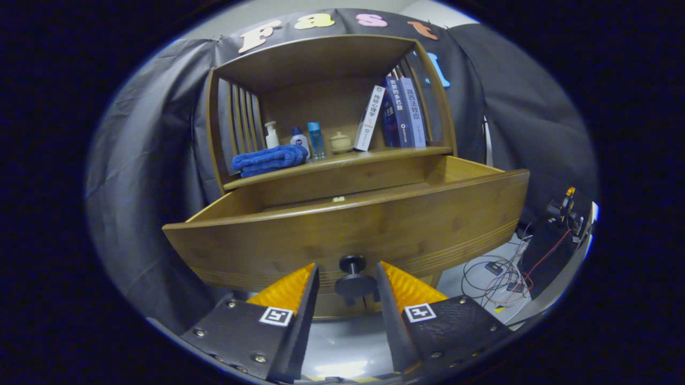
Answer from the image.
Input: How far back from the wide brown wooden drawer at <354, 230> is pixel <395, 158> along the optical axis, in m? Digits only.
Output: 0.198
Input: Which has the larger depth value, the blue cap at <297, 131> or the dark blue books at <404, 112>?
Output: blue cap
Input: Could you estimate how far pixel <345, 84> is from the camera, in m? Digits only.
Output: 0.561
